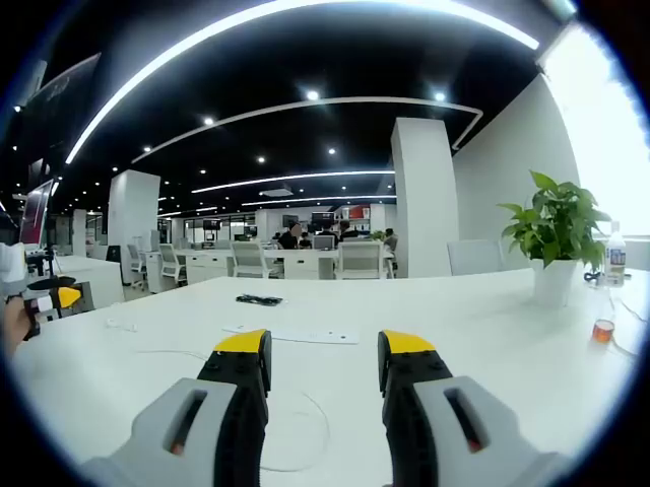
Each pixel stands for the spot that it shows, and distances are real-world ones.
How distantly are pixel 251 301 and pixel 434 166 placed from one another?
8.913ft

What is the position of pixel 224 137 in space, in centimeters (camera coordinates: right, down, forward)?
(-173.5, -183.9, 317.6)

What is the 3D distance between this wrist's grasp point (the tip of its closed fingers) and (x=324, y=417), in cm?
15.8

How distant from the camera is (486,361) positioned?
0.241 meters

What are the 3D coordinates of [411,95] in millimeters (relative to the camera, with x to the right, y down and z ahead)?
(1090, -1811, 2048)

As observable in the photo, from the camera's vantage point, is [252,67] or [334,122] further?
[334,122]

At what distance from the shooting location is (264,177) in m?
4.843

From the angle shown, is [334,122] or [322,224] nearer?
[334,122]

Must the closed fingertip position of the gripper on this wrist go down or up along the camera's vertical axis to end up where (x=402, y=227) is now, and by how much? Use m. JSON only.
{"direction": "up", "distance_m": 0.235}

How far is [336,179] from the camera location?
4652mm

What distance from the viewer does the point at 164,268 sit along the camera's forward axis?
107.26 inches

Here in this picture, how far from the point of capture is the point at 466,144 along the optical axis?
2549mm

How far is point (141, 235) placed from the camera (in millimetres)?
3170

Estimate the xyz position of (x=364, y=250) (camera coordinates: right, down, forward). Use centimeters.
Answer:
(41.1, 8.3, 216.9)

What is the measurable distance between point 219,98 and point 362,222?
3644mm

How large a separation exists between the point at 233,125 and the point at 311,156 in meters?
1.757

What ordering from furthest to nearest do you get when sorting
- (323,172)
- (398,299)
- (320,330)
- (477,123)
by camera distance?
(323,172) → (477,123) → (398,299) → (320,330)

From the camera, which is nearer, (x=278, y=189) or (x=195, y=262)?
(x=195, y=262)

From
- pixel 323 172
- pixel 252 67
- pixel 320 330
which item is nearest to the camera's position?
pixel 320 330

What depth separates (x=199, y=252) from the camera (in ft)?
9.001

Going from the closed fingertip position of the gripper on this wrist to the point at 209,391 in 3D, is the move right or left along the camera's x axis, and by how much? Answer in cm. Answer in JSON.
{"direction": "left", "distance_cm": 4.9}

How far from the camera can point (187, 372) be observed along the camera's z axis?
0.232m

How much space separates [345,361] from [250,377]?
296mm

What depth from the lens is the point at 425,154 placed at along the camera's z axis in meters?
2.452

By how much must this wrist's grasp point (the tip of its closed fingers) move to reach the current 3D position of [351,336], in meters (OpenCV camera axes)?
(0.046, 0.136, 0.276)

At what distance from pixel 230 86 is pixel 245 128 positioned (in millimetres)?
1048

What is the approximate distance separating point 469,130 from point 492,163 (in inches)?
27.50
